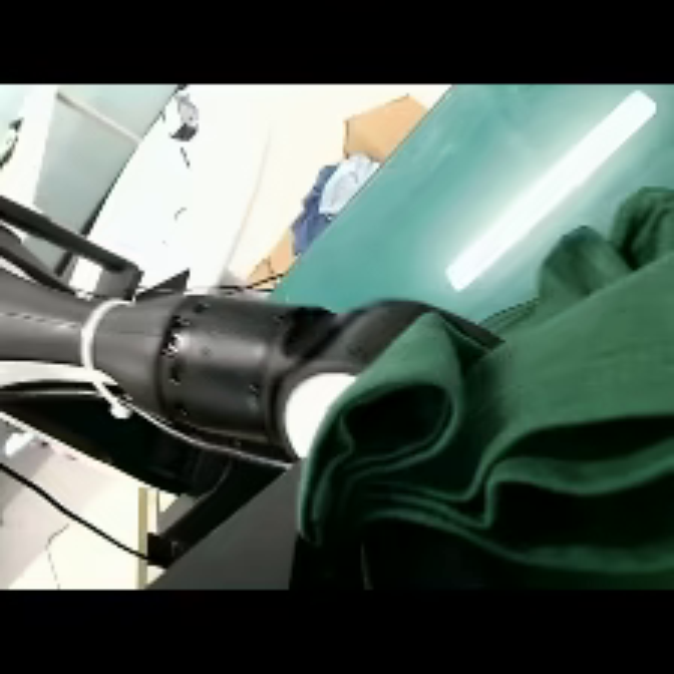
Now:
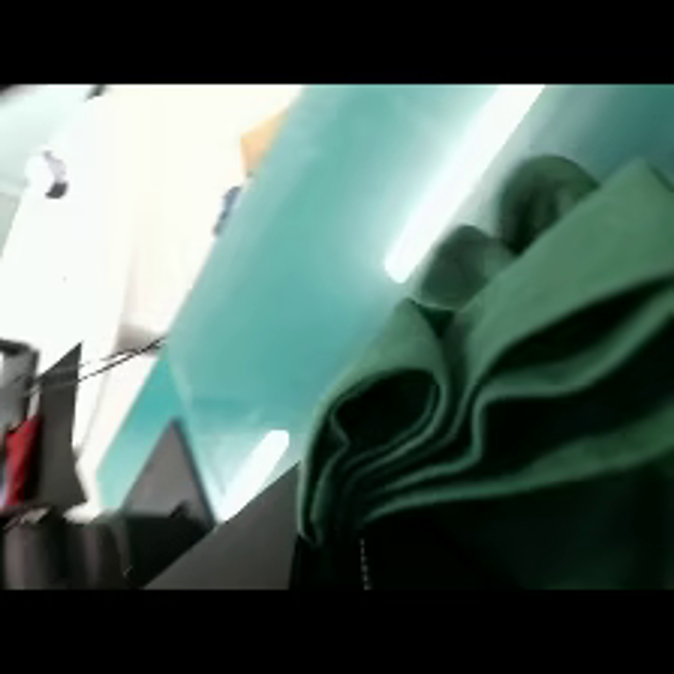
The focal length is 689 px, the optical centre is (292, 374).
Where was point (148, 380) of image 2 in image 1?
hidden
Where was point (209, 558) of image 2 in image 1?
on the gripper
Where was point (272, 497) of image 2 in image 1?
on the gripper
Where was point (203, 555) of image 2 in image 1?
on the gripper
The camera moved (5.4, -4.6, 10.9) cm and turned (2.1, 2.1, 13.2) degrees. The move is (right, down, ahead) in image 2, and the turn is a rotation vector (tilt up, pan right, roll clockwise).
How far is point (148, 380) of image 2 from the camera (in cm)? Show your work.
In image 1: hidden, so can't triangulate
Depth ≈ 63.6 cm
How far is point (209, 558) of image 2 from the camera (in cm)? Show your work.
In image 1: it moves with the camera, so can't triangulate
Depth ≈ 11.3 cm
